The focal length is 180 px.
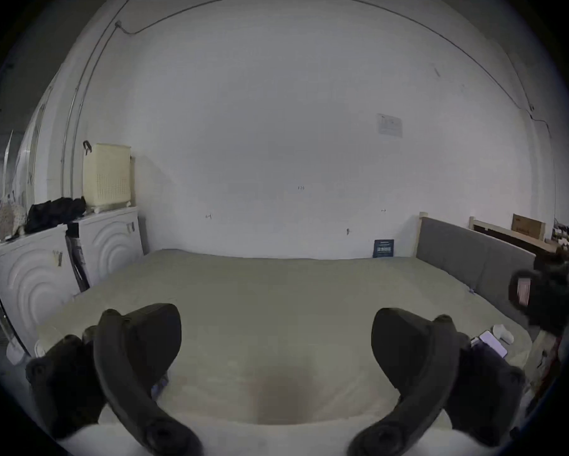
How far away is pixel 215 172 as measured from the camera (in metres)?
1.12

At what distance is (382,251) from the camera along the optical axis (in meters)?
1.22

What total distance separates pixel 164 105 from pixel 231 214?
3.555ft

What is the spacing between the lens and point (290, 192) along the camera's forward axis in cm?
114.5

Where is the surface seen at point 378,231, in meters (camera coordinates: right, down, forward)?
(0.685, 0.027, 1.197)

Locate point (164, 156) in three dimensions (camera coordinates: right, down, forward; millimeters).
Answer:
(-910, -541, 1095)

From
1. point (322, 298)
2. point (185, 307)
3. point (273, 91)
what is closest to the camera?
point (185, 307)

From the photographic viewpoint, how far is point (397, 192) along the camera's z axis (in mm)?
1136

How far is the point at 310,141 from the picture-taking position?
1075mm

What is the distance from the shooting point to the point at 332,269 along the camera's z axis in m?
1.00

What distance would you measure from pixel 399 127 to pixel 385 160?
322 millimetres

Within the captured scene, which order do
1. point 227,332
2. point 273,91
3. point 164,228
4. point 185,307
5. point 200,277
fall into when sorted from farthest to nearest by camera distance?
point 164,228, point 273,91, point 200,277, point 185,307, point 227,332

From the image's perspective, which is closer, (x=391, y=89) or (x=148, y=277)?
(x=148, y=277)

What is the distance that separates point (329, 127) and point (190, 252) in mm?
1301

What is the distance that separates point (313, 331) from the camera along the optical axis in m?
0.53

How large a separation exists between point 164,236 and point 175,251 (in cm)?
19.8

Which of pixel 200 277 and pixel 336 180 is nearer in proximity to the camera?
pixel 200 277

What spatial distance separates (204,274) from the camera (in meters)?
0.87

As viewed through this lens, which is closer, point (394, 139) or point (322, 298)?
point (322, 298)

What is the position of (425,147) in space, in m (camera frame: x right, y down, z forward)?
(1.144, -0.635, 1.052)

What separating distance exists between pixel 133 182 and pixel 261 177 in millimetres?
1131

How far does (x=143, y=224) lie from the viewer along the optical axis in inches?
47.59

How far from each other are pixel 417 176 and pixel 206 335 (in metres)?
1.61
